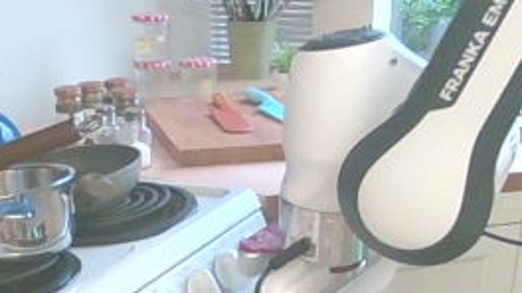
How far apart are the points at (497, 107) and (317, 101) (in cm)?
15.4
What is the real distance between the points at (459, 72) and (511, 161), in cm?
12.9
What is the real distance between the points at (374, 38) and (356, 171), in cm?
12.7
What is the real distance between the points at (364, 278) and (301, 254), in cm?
10.5
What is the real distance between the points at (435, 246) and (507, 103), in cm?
9.7
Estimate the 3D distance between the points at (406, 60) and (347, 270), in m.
0.179
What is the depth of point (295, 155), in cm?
61.9
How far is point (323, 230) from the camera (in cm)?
62.9
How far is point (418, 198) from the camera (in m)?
0.488
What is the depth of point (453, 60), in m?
0.462
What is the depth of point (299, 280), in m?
0.627
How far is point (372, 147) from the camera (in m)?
0.503
